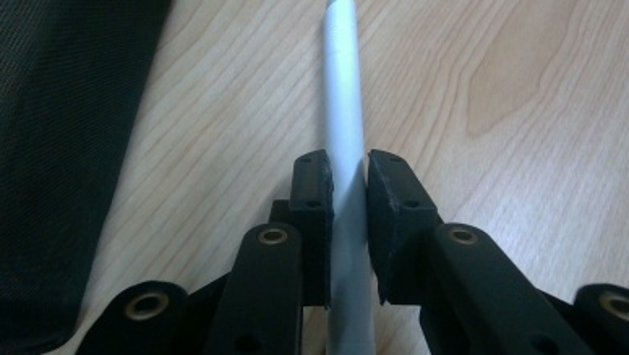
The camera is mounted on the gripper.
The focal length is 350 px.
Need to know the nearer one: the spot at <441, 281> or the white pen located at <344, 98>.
spot at <441, 281>
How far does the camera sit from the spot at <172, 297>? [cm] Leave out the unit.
6.0
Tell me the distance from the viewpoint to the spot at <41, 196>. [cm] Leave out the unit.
8.5
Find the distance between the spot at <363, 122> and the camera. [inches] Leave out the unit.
4.6
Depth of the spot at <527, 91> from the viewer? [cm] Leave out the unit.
12.7
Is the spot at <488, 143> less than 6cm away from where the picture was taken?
no
